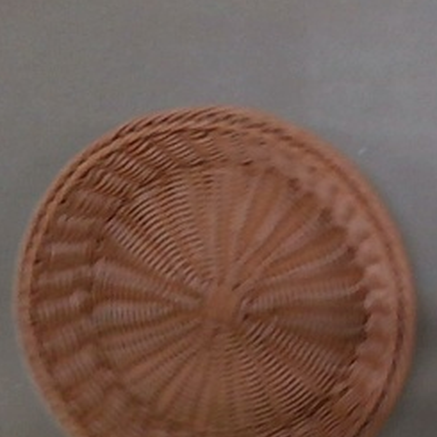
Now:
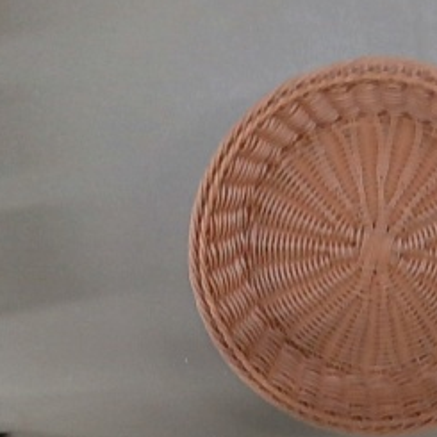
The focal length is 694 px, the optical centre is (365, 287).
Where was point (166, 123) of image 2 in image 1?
[29, 139]
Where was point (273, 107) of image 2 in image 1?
[120, 142]
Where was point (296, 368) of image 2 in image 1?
[120, 416]
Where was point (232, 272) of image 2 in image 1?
[67, 304]
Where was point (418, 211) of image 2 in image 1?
[272, 272]
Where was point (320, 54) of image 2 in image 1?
[195, 91]
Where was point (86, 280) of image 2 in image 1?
out of view
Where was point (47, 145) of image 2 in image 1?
out of view
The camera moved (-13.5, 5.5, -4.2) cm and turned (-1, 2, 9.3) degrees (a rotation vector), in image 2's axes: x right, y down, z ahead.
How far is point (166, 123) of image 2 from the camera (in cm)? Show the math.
Same point in image 1: (29, 139)
Lens distortion: small
Without the rotation = (29, 139) rotated by (1, -2, -9.3) degrees = (-24, 183)
Disparity in x = -24 - 166 = -190 px
Pixels from centre = -24 - 365 = -389 px
Depth = (focal length * move right - pixels from centre * move ahead) / disparity = (694 * (-13.5) - (-389) * (-4.2)) / (-190) = (-9369 - 1633.8) / (-190) = -11002.8 / (-190) = 57.9 cm
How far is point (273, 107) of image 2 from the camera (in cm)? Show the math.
Same point in image 1: (120, 142)
Lens distortion: small
Without the rotation = (120, 142) rotated by (1, -2, -9.3) degrees = (70, 172)
Disparity in x = 70 - 273 = -203 px
Pixels from centre = 70 - 365 = -295 px
Depth = (focal length * move right - pixels from centre * move ahead) / disparity = (694 * (-13.5) - (-295) * (-4.2)) / (-203) = (-9369 - 1239) / (-203) = -10608 / (-203) = 52.3 cm
